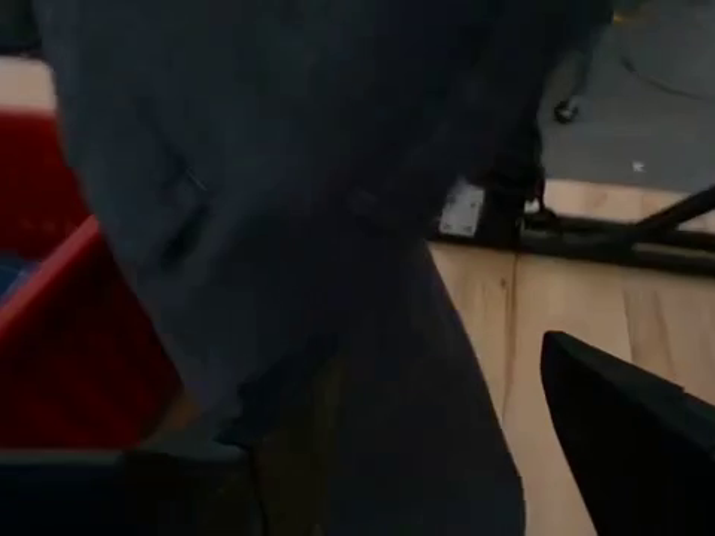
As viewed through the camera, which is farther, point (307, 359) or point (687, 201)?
point (687, 201)

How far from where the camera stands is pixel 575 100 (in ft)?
8.633

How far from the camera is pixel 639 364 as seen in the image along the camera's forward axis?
0.514m

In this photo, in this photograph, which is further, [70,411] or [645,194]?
[645,194]

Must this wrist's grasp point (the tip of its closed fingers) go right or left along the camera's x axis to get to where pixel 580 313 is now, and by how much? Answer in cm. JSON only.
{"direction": "right", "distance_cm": 25.6}

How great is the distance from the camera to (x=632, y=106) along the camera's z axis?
2.563 m

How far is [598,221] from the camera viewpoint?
0.648 m

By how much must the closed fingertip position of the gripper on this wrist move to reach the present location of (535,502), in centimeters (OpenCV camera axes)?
(14.4, 19.6, 31.9)

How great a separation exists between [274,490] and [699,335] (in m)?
0.627

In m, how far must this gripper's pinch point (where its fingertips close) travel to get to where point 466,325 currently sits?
0.483

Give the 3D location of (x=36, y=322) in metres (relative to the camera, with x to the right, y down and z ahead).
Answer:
(-0.202, 0.035, 0.323)

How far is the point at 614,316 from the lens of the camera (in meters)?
0.565

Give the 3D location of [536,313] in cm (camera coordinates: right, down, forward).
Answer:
(22.3, 5.6, 57.9)

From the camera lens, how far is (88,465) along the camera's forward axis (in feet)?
0.121

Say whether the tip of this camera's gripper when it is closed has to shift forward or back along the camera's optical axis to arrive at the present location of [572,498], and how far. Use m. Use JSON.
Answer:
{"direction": "forward", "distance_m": 0.317}

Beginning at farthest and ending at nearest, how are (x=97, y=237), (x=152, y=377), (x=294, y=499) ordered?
(x=152, y=377) → (x=97, y=237) → (x=294, y=499)

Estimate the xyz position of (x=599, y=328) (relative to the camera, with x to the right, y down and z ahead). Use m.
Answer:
(0.292, 0.073, 0.554)

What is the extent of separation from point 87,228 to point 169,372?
7.61 inches

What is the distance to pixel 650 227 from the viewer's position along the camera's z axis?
1.877ft

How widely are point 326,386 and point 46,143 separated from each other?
1.941 ft

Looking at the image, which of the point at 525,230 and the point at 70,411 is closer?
the point at 70,411

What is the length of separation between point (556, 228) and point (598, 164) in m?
1.829

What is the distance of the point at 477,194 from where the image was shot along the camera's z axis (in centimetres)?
69.9

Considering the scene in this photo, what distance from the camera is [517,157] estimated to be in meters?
0.562

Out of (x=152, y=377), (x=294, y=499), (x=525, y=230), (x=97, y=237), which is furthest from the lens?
(x=525, y=230)

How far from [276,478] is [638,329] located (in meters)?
0.593

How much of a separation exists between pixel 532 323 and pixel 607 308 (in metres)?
0.100
